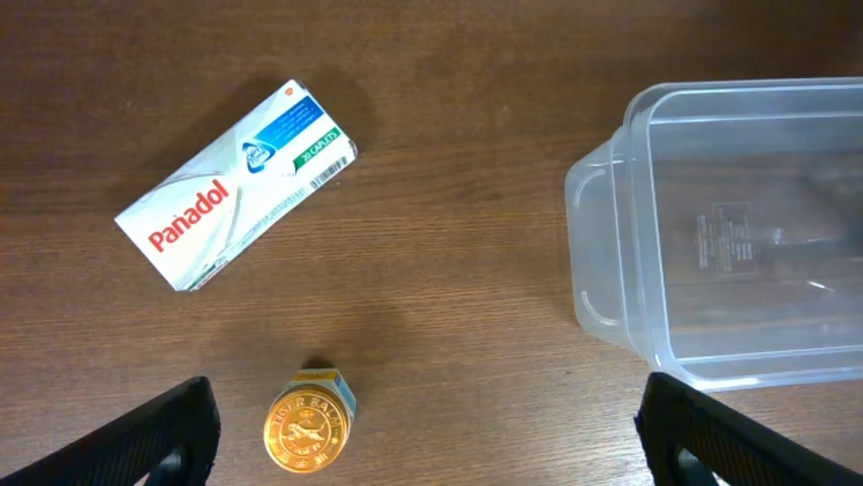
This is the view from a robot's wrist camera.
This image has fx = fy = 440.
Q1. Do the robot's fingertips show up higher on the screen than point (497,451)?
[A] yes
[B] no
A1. A

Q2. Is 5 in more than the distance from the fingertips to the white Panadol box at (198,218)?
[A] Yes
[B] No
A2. B

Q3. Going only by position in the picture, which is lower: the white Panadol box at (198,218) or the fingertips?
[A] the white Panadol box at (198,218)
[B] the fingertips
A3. B

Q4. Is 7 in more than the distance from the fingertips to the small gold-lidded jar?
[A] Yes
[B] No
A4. A

